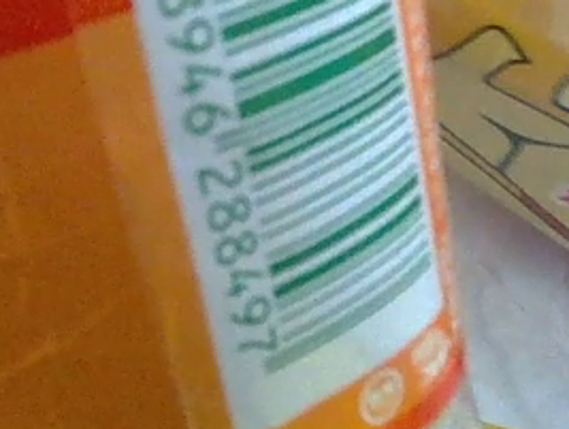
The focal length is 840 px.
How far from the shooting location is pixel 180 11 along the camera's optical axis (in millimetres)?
46

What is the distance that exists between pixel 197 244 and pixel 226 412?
1.1cm

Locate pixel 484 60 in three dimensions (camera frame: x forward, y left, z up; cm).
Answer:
(9.1, -2.1, 1.6)

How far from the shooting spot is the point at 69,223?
0.153 ft

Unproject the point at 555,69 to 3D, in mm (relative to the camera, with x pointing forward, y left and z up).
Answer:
(91, -27, 15)

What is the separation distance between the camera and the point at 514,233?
147 millimetres

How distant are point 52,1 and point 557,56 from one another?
0.062 m

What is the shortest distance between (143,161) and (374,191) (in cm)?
1.7

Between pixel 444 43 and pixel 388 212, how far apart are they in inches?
1.50

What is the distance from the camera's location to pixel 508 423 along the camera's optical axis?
144 millimetres

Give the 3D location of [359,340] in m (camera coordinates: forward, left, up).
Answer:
(0.058, -0.005, -0.008)

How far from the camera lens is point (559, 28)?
8.7 centimetres

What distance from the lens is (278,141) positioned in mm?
51

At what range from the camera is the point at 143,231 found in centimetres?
4.9

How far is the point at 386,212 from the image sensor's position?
58 mm

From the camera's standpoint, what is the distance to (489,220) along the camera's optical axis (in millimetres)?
144
